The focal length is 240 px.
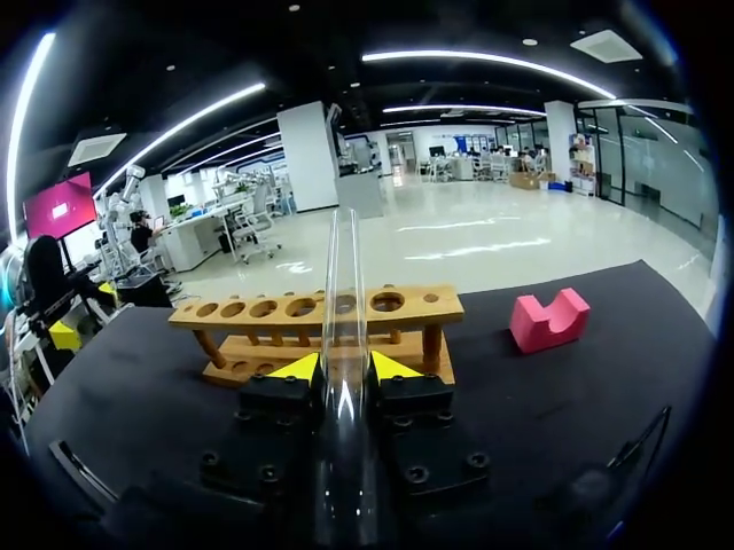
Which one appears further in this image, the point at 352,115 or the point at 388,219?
the point at 352,115

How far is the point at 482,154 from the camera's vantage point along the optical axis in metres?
5.131

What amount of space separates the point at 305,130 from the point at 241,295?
365.9 centimetres

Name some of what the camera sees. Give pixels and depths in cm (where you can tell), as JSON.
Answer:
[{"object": "pink U-shaped block", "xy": [549, 322], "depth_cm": 16.8}, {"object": "wooden rack", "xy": [265, 322], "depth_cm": 15.2}, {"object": "clear glass test tube", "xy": [340, 285]}]

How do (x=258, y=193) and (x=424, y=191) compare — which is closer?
(x=258, y=193)

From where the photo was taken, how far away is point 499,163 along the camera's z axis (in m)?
4.940

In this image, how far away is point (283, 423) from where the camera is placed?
2.49 inches

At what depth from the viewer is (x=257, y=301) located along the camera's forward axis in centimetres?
17.7

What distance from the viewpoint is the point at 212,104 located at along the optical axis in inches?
109.15

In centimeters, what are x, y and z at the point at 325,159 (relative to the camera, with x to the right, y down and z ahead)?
(-53.9, -212.1, 444.2)

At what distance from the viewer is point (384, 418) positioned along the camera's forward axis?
66mm

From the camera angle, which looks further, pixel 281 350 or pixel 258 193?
pixel 258 193

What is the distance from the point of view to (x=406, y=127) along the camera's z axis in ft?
16.830

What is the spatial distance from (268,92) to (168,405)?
4.585 m

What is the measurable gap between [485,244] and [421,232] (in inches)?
33.11

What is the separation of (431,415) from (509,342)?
181 millimetres

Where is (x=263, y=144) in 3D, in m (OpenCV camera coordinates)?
(-2.139, -2.938, 5.014)

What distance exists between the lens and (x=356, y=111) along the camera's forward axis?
15.556 ft
